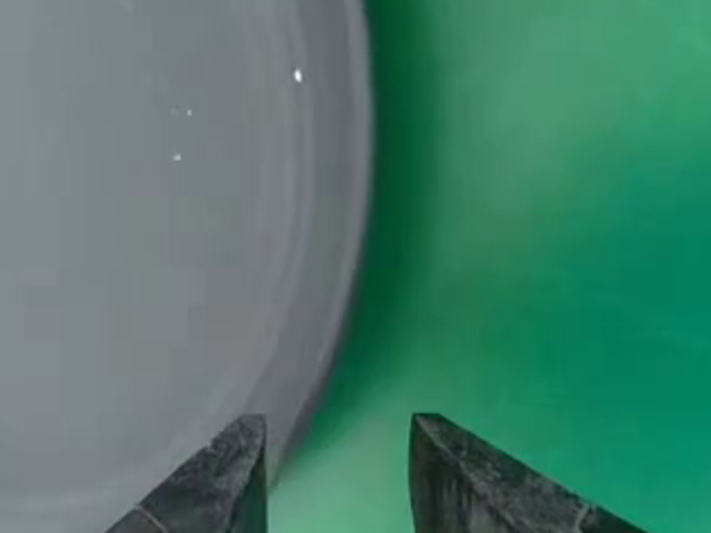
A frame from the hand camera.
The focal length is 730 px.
What's the distance from my viewpoint to point x=518, y=344? A rough figure will do.

6 inches

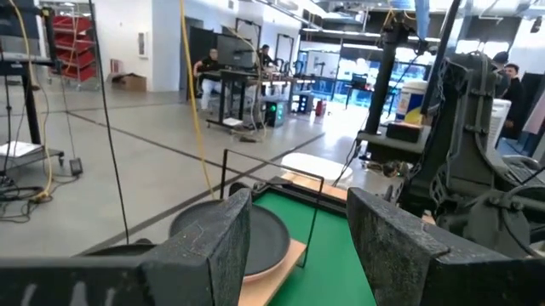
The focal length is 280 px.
What's the distance from my viewpoint to point x=314, y=218? A rough figure will do.

27 inches

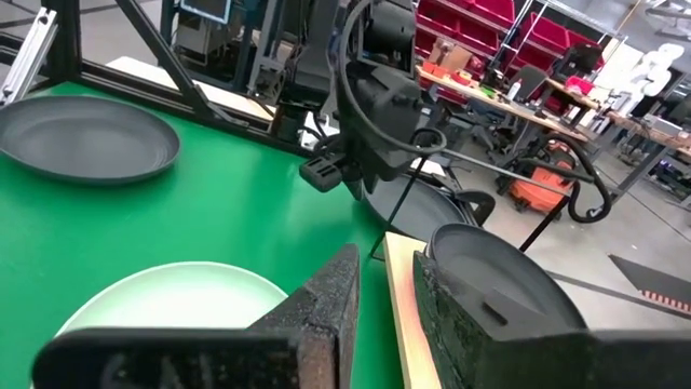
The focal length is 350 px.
What's the distance from my viewpoint to point x=379, y=363? A rough figure will do.

14 inches

